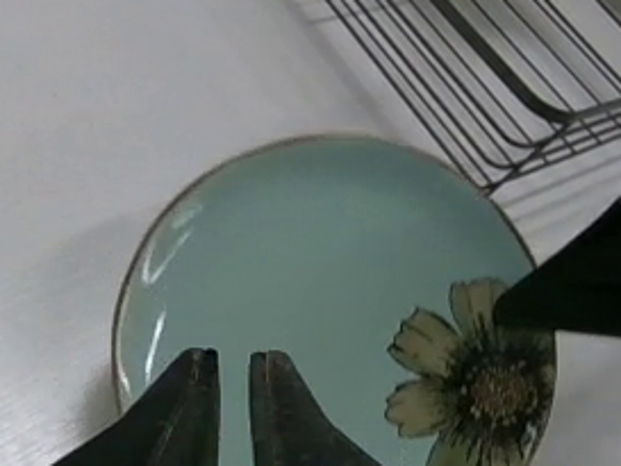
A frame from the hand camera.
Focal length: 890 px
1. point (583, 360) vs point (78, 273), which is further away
point (583, 360)
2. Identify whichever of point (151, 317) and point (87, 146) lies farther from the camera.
point (87, 146)
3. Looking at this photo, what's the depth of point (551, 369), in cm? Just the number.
40.9
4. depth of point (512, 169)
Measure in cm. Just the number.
59.3
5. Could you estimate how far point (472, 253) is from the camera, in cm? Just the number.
42.2
